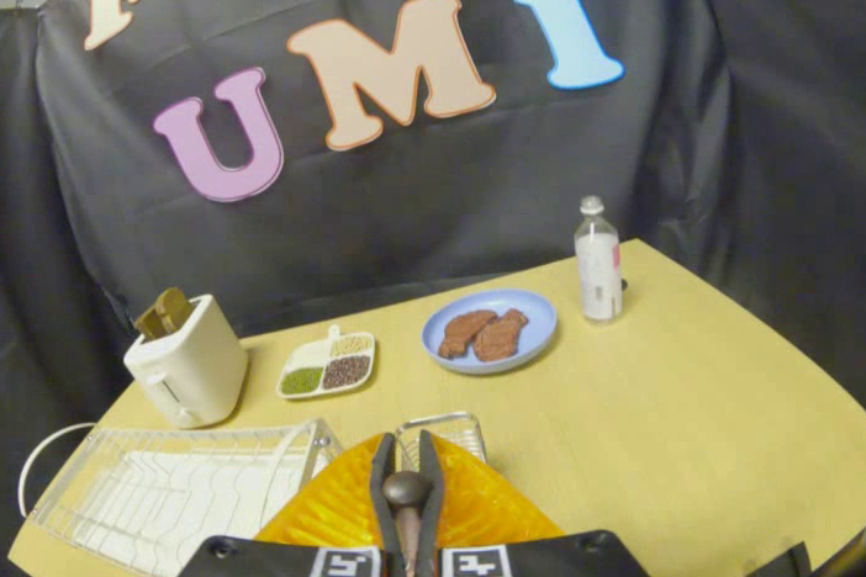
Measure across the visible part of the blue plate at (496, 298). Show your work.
Real span ≈ 20.4 cm
Edges: (426, 347), (555, 315)
Span in the image = √((555 − 426)² + (347 − 315)²) = 133 px
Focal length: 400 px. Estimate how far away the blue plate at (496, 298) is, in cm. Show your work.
Depth = focal length × real span ÷ span in the image = 400 × 20.4 ÷ 133 = 61.4 cm
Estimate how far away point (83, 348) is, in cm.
80.7
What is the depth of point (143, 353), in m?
0.506
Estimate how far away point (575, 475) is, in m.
0.332
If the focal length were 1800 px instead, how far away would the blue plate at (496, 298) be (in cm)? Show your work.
Depth = focal length × real span ÷ span in the image = 1800 × 20.4 ÷ 133 = 276.1 cm
